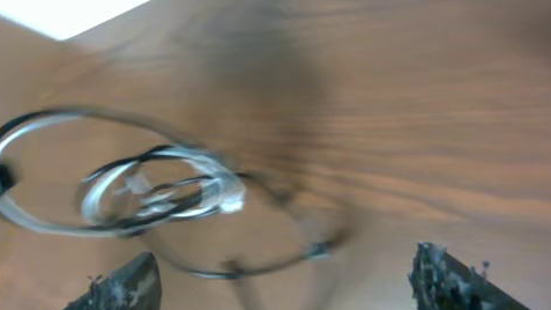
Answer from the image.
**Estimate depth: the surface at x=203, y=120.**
51.4 cm from the camera.

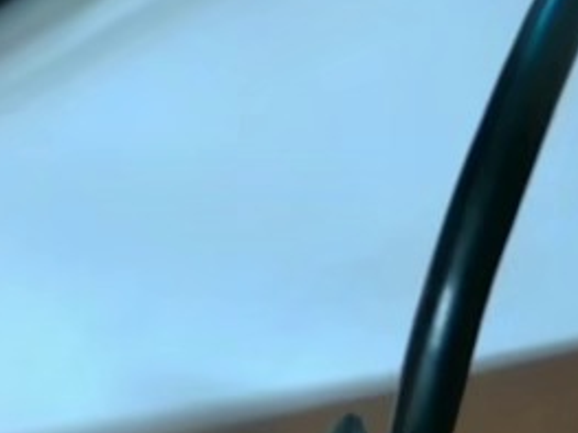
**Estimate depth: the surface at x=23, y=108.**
42.4 cm from the camera.

